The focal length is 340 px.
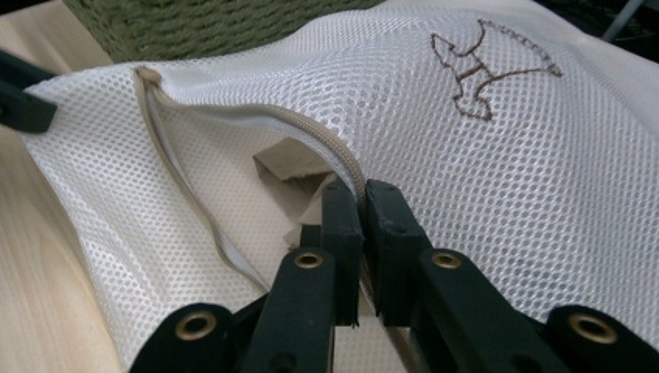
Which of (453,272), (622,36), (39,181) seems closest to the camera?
(453,272)

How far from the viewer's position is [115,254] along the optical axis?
0.189m

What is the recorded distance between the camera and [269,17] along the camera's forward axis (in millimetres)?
286

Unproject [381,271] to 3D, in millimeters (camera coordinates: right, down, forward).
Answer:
(13, 20, 80)

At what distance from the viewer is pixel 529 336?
0.169ft

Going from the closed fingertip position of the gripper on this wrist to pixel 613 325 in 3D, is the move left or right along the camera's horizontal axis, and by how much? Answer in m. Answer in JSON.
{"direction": "right", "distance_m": 0.039}

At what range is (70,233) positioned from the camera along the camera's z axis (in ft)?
0.731

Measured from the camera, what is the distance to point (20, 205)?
234 mm

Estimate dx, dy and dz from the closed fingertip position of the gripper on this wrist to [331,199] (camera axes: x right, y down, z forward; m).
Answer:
(-0.008, -0.005, -0.013)

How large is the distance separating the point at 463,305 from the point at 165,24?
0.852ft

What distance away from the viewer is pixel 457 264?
70 millimetres

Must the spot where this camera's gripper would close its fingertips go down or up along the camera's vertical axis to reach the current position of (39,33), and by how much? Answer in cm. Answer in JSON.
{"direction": "up", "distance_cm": 16.7}

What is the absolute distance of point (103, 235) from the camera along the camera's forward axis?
19.1cm

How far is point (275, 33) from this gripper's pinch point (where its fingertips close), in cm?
24.3

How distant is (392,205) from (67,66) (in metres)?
0.372

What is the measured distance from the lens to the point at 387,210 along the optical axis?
89 mm

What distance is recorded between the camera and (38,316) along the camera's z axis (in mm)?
194

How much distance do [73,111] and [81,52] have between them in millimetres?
205

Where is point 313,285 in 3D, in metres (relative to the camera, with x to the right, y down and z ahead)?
(-0.003, 0.019, 0.065)

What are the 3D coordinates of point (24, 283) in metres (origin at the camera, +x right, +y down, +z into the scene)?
(-0.186, 0.059, 0.205)

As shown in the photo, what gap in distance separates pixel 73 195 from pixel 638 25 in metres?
1.982

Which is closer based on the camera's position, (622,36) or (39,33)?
(39,33)

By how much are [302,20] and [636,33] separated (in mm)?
1741

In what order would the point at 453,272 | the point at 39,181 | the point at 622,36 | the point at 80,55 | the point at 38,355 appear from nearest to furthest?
the point at 453,272, the point at 38,355, the point at 39,181, the point at 80,55, the point at 622,36

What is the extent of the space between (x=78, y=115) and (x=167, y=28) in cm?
9.2

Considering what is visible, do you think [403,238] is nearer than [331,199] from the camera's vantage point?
Yes

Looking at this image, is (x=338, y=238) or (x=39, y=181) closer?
(x=338, y=238)
